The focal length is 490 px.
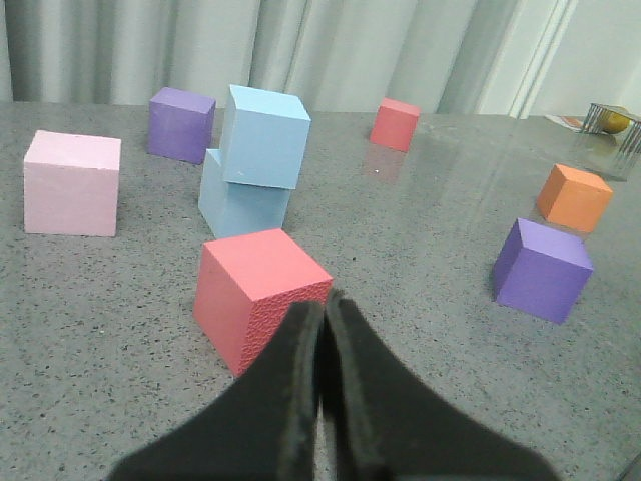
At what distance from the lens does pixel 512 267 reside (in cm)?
42.8

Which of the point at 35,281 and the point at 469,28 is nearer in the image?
the point at 35,281

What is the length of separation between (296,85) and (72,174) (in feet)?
1.65

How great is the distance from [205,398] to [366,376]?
0.23m

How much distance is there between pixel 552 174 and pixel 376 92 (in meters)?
0.38

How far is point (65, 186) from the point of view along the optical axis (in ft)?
1.18

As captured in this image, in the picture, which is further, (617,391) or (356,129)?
(356,129)

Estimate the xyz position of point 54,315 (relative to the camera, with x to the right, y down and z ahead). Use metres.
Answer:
(-0.167, 0.061, 0.310)

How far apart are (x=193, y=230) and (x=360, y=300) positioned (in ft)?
0.51

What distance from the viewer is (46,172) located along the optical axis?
0.35 m

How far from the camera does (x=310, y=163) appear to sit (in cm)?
62.2

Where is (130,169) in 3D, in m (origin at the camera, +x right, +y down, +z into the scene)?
(-0.192, -0.049, 0.498)

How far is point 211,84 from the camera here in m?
0.73

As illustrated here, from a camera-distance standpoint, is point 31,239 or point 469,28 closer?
point 31,239

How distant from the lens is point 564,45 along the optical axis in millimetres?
1179

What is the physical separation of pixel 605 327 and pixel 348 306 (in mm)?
430

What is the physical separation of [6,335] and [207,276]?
118mm

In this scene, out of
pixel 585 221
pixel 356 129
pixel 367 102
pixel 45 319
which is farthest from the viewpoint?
pixel 367 102

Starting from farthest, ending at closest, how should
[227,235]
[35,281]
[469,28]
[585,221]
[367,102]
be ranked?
[469,28], [367,102], [585,221], [227,235], [35,281]

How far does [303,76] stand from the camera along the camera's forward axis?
31.70 inches

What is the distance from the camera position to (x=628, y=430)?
0.34 m

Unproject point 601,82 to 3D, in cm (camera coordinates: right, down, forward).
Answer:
(75.0, -36.3, 132.6)

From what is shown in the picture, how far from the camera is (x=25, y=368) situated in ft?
0.90
